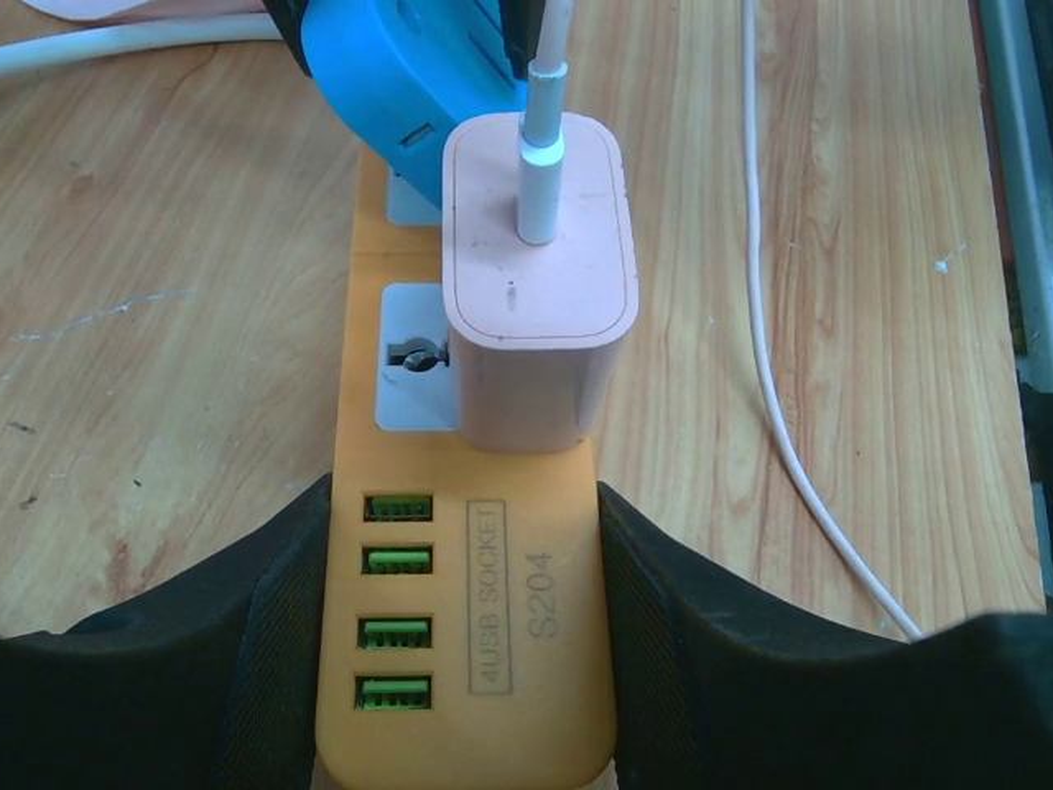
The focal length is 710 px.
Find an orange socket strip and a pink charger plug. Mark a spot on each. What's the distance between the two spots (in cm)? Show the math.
Orange socket strip: pixel (473, 706), depth ≈ 11.4 cm
Pink charger plug: pixel (540, 297), depth ≈ 9.7 cm
Offset in the image plane ≈ 6.4 cm
Depth offset = 11.4 - 9.7 = 1.7 cm
Total distance = √(offset in the image plane² + depth offset²) = √(6.4² + 1.7²) = 6.6 cm
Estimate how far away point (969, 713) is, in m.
0.039
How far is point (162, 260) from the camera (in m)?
0.184
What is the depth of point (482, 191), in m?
0.104
